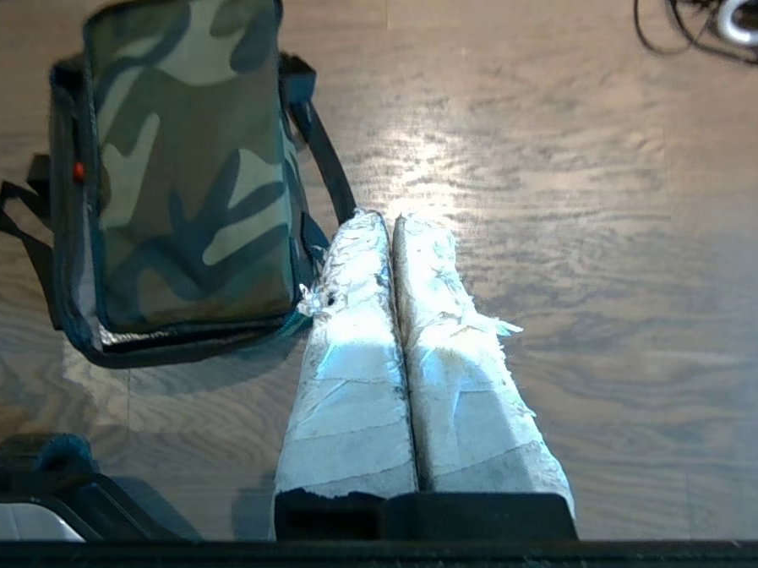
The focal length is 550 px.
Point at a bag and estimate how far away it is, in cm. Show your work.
Location: (165, 197)
Edge pixels: (109, 6), (217, 353)
Span in the image = sqrt((217 - 109)^2 + (353 - 6)^2) = 363 px
Physical span: about 31.7 cm
Distance from the camera = focal length * physical span / span in the image = 550 * 31.7 / 363 = 48.0 cm
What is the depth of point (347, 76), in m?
0.622
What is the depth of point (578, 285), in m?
0.582
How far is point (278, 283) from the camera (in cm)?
43.0
